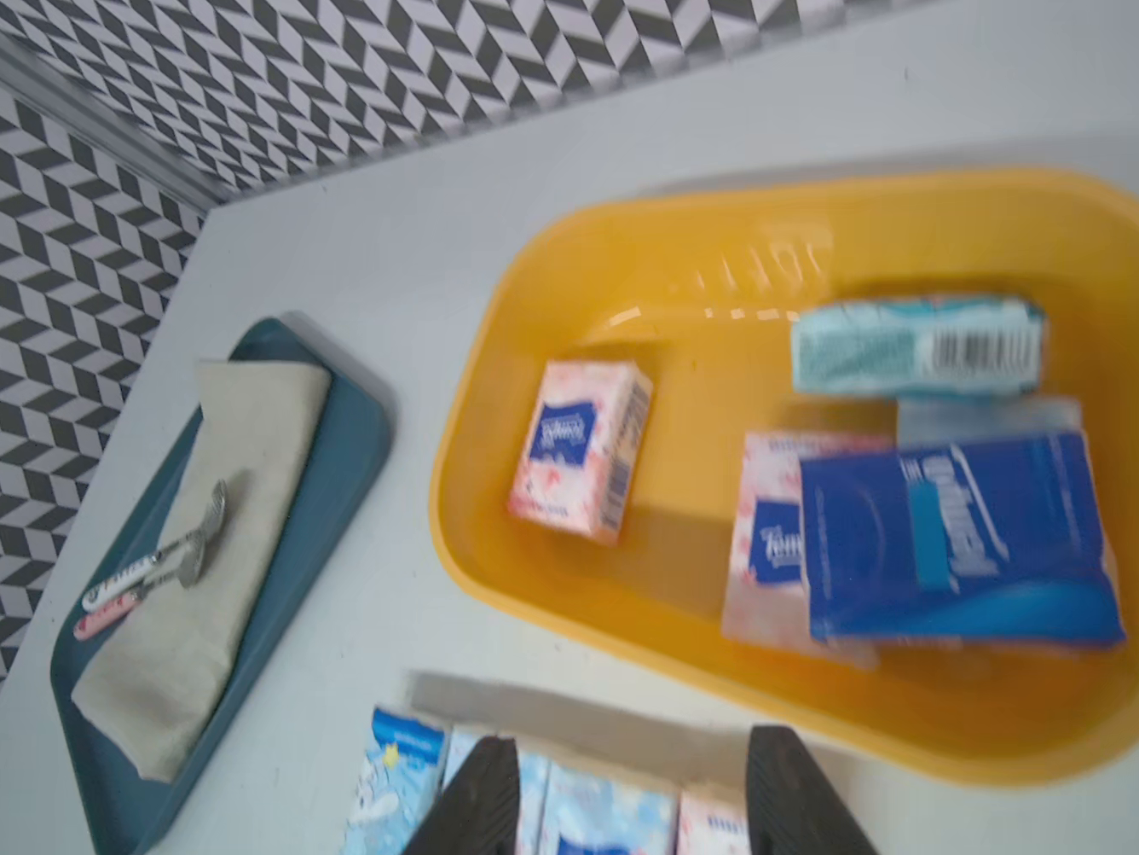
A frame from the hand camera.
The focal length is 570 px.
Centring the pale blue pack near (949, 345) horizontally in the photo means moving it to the left.
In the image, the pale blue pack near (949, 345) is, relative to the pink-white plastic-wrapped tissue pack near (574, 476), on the right.
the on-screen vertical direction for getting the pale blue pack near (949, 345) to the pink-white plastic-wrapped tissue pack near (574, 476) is down
